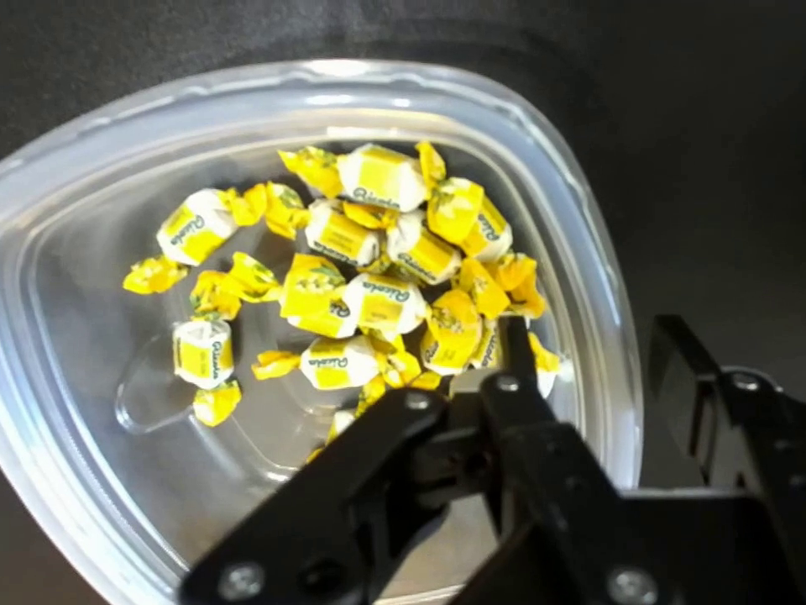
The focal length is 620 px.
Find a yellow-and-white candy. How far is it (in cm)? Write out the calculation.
Location: (201, 337)
Edges: (200, 320), (205, 389)
Size in the image = √((205 - 200)² + (389 - 320)²) = 69 px
True size ≈ 2.2 cm
Distance = focal length · true size / size in the image = 620 · 2.2 / 69 = 19.8 cm
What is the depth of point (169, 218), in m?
0.17
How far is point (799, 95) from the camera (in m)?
0.18
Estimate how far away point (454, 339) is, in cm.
17.6
